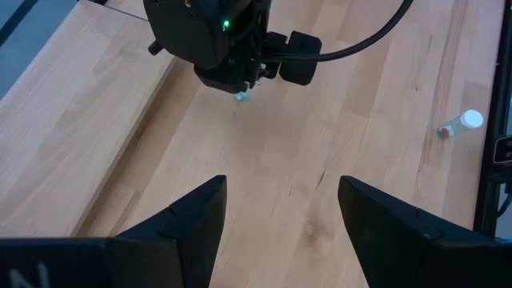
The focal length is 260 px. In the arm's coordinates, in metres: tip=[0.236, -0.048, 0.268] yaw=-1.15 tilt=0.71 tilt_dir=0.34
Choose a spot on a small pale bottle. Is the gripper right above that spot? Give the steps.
Small pale bottle: pixel (468, 121)
Where the gripper would land: (252, 227)
Error right in the image ≈ 0.299 m
Error up in the image ≈ 0.137 m
Image right, in the arm's axes = (cos(yaw), sin(yaw)) = (cos(-1.15), sin(-1.15)) = (0.408, -0.913)
Image up, in the arm's axes = (-sin(yaw), cos(yaw)) = (0.913, 0.408)
Move = error right × image right + error up × image up = 0.299 × (0.408, -0.913) + 0.137 × (0.913, 0.408) = (0.247, -0.217) m
New position = tip + move = (0.236, -0.048) + (0.247, -0.217) = (0.483, -0.265) m
Length of the move = √(0.247² + (-0.217)²) = 0.329 m
Lined up (within 0.02 m)? 0.329 ≥ 0.02, so no
